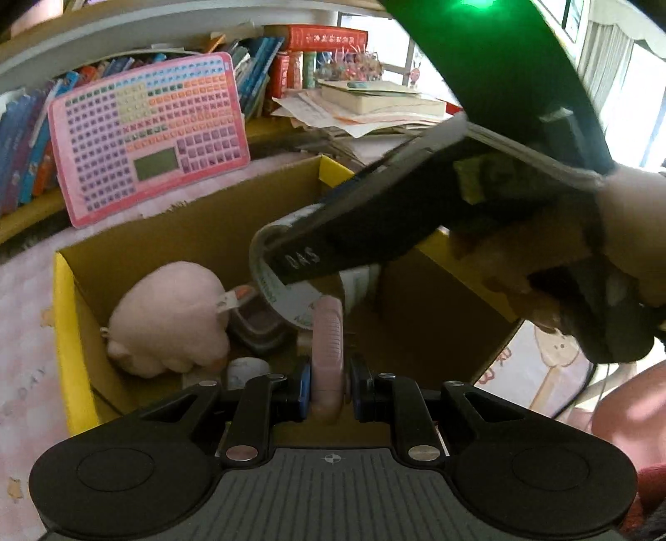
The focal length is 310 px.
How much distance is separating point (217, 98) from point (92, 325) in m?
0.415

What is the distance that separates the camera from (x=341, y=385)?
11.0 cm

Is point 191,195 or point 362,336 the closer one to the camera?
point 362,336

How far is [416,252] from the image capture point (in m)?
0.227

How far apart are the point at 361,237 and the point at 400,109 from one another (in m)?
0.483

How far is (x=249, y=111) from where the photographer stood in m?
0.527

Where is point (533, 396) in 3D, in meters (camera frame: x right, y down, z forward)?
(0.197, 0.108, 0.248)

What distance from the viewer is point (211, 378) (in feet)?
0.707

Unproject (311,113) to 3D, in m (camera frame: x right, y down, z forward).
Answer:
(-0.037, -0.289, 0.461)

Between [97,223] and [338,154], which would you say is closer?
[97,223]

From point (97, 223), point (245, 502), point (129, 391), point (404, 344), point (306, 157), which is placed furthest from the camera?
point (306, 157)

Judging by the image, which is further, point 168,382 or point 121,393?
point 168,382

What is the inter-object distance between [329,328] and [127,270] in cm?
17.5

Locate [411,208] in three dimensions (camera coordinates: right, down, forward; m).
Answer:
(0.025, -0.026, 0.097)

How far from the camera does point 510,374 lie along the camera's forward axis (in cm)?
26.4

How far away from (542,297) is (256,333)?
0.617 ft

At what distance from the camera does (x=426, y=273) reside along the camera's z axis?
22.6 centimetres

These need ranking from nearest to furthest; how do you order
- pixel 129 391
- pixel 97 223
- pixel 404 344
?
pixel 129 391
pixel 404 344
pixel 97 223

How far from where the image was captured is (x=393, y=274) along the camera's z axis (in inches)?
10.15

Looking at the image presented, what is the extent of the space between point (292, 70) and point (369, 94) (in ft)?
0.749

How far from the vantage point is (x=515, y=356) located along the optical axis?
11.01 inches

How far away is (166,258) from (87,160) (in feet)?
0.983

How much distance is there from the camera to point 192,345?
191mm
